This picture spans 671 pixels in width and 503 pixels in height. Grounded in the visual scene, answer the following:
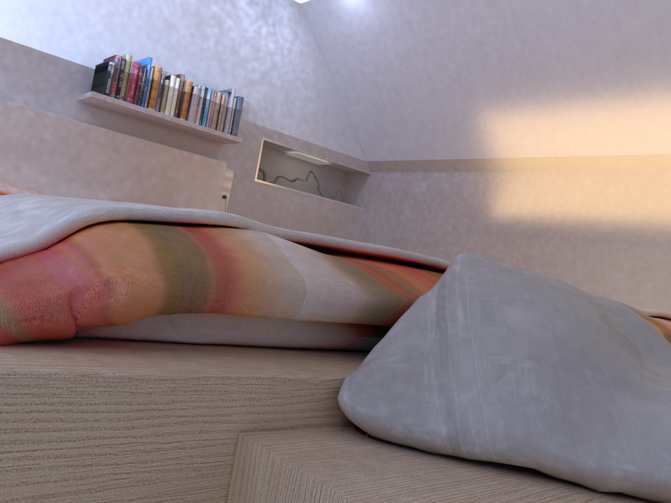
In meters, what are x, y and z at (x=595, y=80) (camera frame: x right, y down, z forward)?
(1.31, -0.86, 3.08)

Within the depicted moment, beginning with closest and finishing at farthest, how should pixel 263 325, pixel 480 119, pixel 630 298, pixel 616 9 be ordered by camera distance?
pixel 263 325 < pixel 616 9 < pixel 630 298 < pixel 480 119

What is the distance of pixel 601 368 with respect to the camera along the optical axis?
0.66 metres

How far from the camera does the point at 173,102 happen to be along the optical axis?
3.48 m

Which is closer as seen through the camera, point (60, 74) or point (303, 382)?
point (303, 382)

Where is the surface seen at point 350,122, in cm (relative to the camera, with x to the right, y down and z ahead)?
(11, -97, 458)

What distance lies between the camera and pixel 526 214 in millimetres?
3685

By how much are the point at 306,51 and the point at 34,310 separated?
13.2 ft

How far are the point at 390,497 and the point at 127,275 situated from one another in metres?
0.31

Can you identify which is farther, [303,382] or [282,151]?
[282,151]

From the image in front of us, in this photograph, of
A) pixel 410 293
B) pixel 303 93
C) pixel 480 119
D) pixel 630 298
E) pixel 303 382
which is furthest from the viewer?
pixel 303 93

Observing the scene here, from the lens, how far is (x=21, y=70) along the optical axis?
315 cm

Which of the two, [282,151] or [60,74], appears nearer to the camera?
[60,74]

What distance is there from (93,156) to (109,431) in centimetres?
311

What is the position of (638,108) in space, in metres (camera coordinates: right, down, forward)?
(1.50, -0.71, 3.02)

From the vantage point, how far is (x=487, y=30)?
334 cm

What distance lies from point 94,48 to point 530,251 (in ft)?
8.94

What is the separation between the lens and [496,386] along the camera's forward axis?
613 mm

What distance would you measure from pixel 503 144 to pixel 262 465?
136 inches

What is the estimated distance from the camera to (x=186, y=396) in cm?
54

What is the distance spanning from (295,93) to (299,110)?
116 millimetres

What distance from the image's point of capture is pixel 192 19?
12.2ft

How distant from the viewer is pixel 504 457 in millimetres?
583
